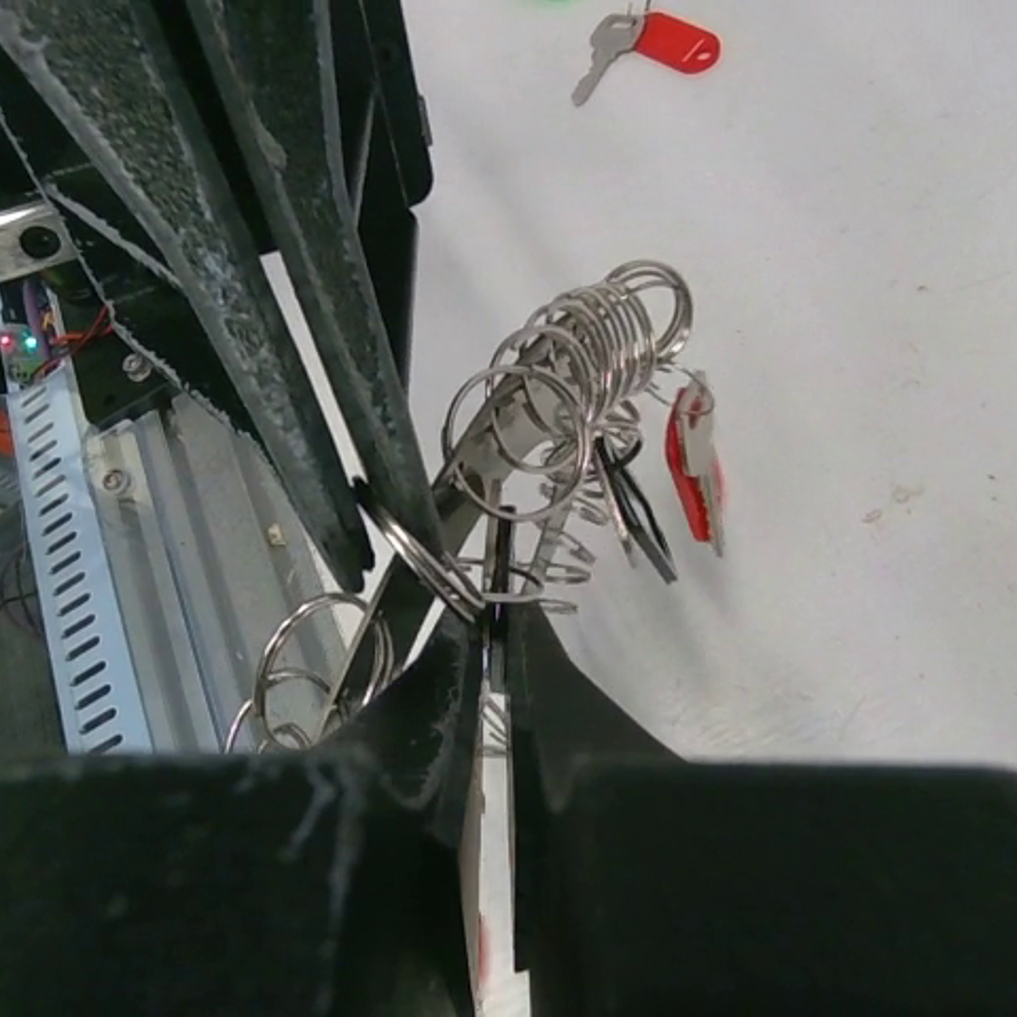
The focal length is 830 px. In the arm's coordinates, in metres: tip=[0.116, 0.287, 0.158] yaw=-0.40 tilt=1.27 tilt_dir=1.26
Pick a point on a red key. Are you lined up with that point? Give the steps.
Red key: pixel (679, 43)
Going straight down, the gripper lands at: (497, 611)
Offset right in the image ≈ 0.043 m
Offset up in the image ≈ 0.297 m
Image right, in the arm's axes = (cos(yaw), sin(yaw)) = (cos(-0.40), sin(-0.40)) = (0.921, -0.389)
Image up, in the arm's axes = (-sin(yaw), cos(yaw)) = (0.389, 0.921)
Move = offset right × image right + offset up × image up = 0.043 × (0.921, -0.389) + 0.297 × (0.389, 0.921) = (0.155, 0.257) m
Goal = tip + move = (0.116, 0.287) + (0.155, 0.257) = (0.271, 0.544) m
Length of the move = √(0.155² + 0.257²) = 0.300 m
Lined up (within 0.02 m)? 0.300 ≥ 0.02, so no
